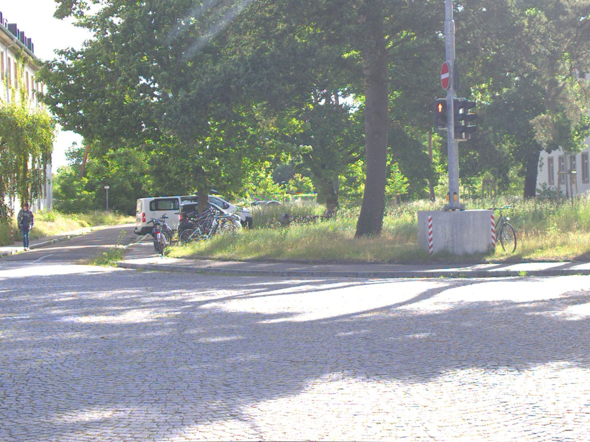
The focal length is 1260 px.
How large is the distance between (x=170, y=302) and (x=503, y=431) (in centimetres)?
1082

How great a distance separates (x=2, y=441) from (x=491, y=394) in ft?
11.9

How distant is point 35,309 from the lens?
1787 centimetres

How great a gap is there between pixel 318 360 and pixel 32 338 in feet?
13.5

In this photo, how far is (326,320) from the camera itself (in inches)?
614

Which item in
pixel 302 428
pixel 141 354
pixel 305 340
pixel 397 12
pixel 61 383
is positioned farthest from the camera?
pixel 397 12

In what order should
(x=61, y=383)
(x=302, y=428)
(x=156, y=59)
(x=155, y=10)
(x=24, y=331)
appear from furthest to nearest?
(x=156, y=59), (x=155, y=10), (x=24, y=331), (x=61, y=383), (x=302, y=428)

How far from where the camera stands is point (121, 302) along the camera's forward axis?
18882mm

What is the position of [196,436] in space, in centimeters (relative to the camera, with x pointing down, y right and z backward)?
(137, -63, -809)

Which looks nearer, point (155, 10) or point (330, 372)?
point (330, 372)

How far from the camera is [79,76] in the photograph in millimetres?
46309

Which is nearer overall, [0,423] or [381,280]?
[0,423]

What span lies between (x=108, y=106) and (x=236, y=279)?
1044 inches

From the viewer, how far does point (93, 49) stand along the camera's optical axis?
47314mm

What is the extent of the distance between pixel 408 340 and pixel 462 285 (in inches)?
280

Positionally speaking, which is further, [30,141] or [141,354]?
[30,141]

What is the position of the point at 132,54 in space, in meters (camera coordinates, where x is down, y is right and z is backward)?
(-5.78, -5.64, -43.89)

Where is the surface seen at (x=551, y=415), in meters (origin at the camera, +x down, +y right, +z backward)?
(1.32, 1.76, -8.68)

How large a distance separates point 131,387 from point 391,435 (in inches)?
115

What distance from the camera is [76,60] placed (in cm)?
4595

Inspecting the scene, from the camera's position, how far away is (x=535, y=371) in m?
10.9

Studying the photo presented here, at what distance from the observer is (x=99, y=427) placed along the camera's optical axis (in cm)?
835

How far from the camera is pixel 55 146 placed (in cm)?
5728
